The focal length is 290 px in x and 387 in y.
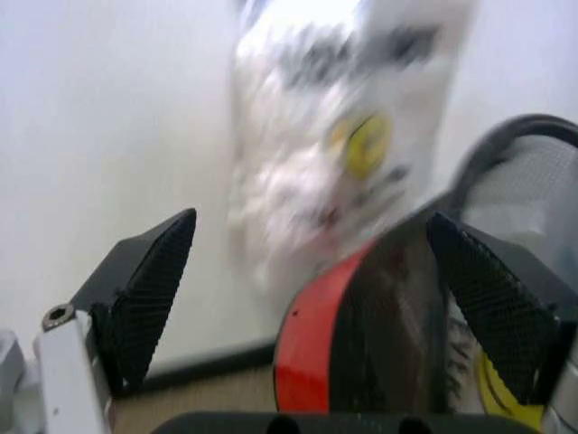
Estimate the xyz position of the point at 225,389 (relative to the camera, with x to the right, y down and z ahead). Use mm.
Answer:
(-116, 238, 551)

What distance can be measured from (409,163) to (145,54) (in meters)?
0.38

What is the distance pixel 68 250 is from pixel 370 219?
42.9 centimetres

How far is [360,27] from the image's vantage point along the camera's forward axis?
33.9 cm

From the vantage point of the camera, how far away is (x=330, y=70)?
1.150 ft

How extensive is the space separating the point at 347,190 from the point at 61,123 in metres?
0.35

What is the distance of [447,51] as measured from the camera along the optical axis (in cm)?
41.4

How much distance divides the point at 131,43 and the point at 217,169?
0.15 meters

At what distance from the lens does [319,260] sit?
38.3cm

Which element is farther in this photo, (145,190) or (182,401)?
(182,401)

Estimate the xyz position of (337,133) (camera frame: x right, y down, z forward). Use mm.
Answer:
(62, -81, 363)

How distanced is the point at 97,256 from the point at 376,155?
41.1 centimetres

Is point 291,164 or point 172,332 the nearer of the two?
point 291,164

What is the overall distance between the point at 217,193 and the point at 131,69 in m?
0.16

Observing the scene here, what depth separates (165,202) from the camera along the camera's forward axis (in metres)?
0.41

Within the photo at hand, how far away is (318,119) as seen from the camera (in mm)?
362

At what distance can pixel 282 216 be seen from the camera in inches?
14.97

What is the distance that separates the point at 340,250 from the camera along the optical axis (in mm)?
388

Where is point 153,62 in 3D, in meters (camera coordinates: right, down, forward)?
(-0.158, -0.140, 0.345)

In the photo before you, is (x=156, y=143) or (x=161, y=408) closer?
(x=156, y=143)

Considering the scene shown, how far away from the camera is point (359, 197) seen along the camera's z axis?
392mm
